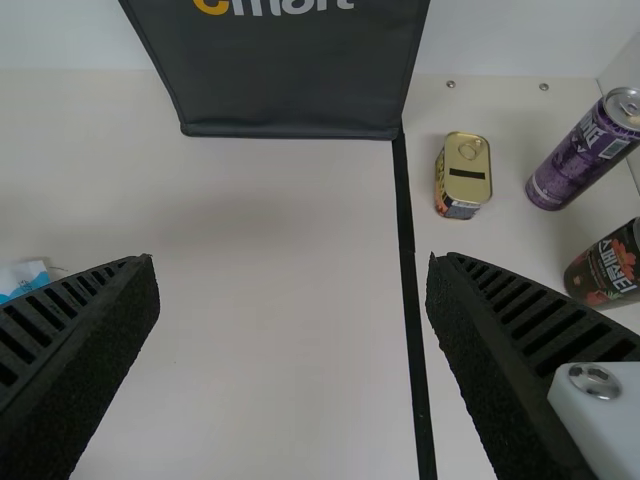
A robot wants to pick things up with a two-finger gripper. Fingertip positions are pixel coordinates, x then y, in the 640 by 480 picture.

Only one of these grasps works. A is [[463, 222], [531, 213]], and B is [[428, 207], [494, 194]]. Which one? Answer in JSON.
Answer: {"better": "B", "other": "slips"}

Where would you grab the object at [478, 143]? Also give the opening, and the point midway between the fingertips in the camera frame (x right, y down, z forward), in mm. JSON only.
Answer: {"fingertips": [[424, 157], [492, 166]], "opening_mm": 89, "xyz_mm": [178, -101, 508]}

